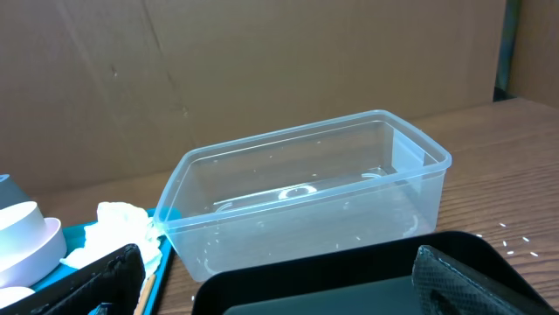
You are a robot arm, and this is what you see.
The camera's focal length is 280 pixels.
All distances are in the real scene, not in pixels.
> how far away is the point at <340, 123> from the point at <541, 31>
0.444 m
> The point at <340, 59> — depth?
0.561 m
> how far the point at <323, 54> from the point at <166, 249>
0.441 m
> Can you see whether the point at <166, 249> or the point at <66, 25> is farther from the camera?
the point at <66, 25>
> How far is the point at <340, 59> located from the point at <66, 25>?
0.510 m
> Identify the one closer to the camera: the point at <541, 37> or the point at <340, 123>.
the point at <340, 123>
